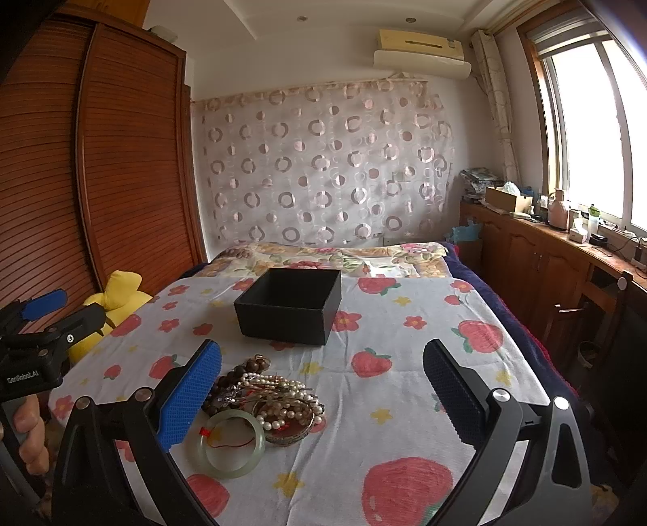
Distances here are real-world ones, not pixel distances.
Say how far the spot at x=426, y=187 is from the spot at x=163, y=189.
I'd say 1.98 metres.
Say how far the spot at x=450, y=287 is from the spot at x=262, y=168.
I'd say 2.02 metres.
Say how far the spot at x=246, y=305 is from the spot at x=270, y=201.
I'd say 1.99 metres.
Which of these two is further from the camera: the spot at x=262, y=168, the spot at x=450, y=287?
The spot at x=262, y=168, I'd say.
Given the spot at x=271, y=198 and the spot at x=163, y=189, return the one farther from the camera.
The more distant is the spot at x=271, y=198.
Depth of the spot at x=270, y=201 from the viewer?
2.15 metres or so.
From this vantage point, how far off is the spot at x=246, y=305?
I'd estimate 0.32 metres.
